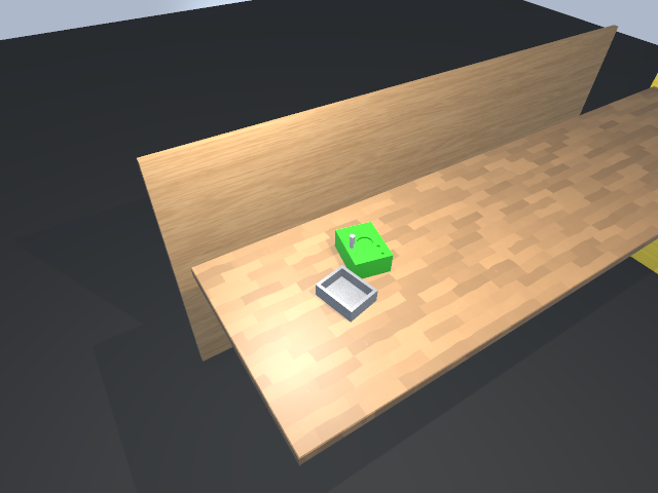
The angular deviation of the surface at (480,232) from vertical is 90 degrees.
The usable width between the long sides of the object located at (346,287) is 0.07 m.
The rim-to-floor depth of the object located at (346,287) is 0.03 m.
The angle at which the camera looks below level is 44 degrees.
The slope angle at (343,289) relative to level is 0 degrees.
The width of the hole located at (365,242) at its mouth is 0.04 m.
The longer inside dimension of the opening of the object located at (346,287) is 0.09 m.
